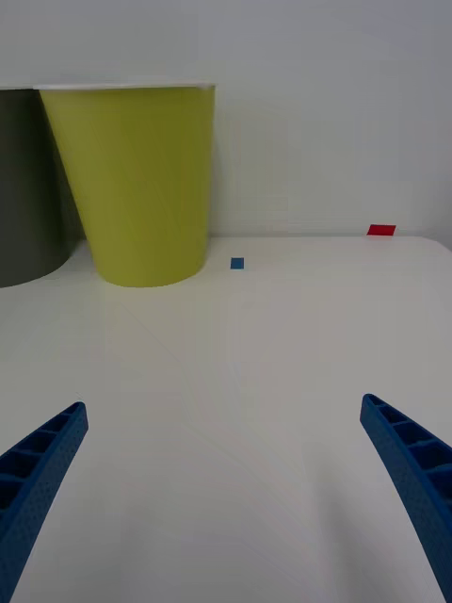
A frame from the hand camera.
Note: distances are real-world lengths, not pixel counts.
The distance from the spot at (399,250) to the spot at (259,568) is 0.52 m.
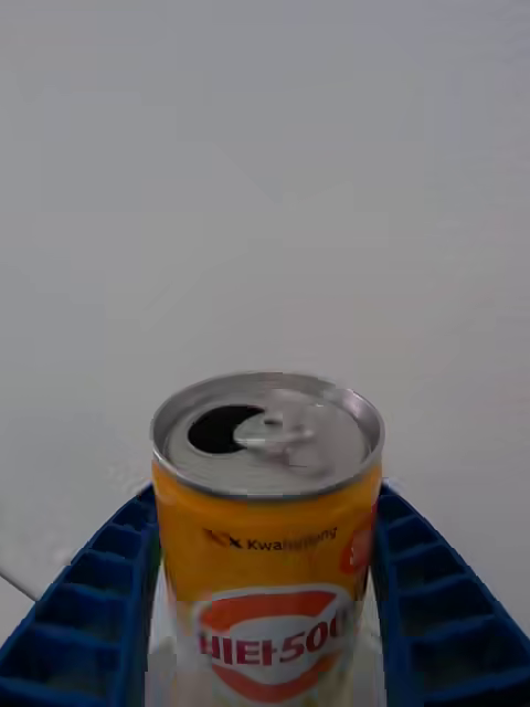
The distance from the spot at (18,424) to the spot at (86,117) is 0.30 m.
